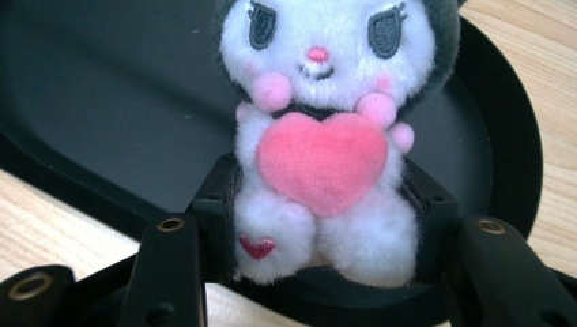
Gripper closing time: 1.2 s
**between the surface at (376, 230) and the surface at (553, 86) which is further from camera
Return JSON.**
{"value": "surface at (553, 86)"}

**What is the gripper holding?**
The gripper is holding a white plush toy with a pink heart.

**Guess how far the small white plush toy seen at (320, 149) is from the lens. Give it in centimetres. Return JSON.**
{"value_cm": 7.0}

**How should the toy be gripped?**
gently, without squeezing too hard

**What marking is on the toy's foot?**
a small red heart

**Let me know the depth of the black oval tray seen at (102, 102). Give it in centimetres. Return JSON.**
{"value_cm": 15.5}

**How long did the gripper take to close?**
The gripper took 1.2 s to close.

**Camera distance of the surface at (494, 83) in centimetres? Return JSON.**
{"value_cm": 14.4}

